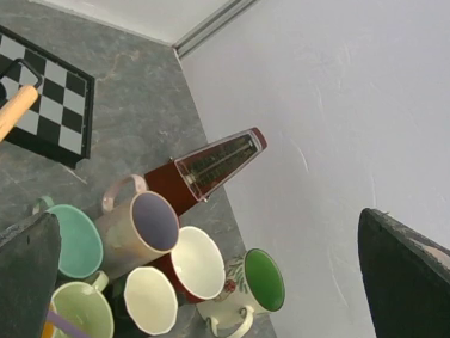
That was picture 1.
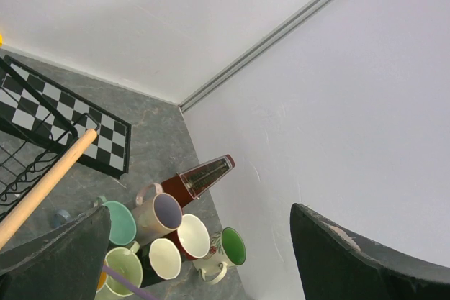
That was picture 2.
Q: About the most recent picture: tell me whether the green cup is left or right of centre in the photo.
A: Left.
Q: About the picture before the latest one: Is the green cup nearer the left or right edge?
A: Left.
